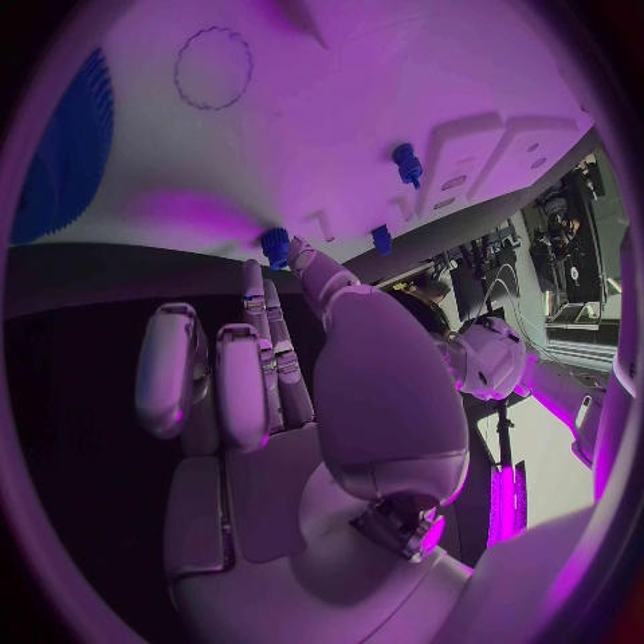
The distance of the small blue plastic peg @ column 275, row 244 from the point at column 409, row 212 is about 11.5 centimetres.
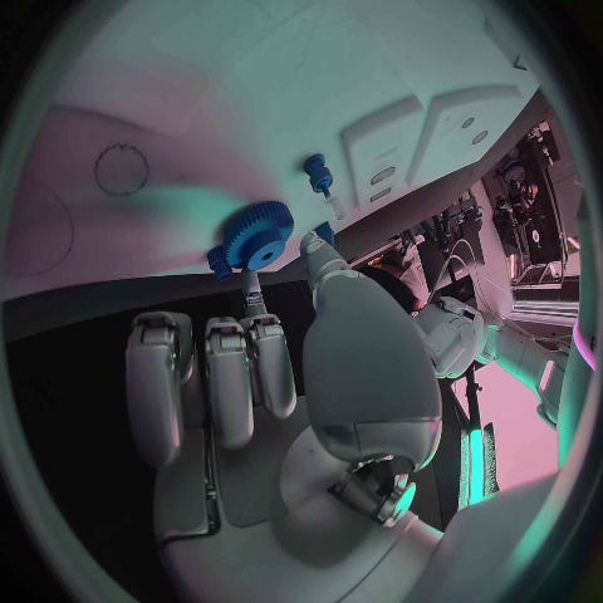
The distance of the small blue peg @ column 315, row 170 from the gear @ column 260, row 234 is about 5.3 centimetres.
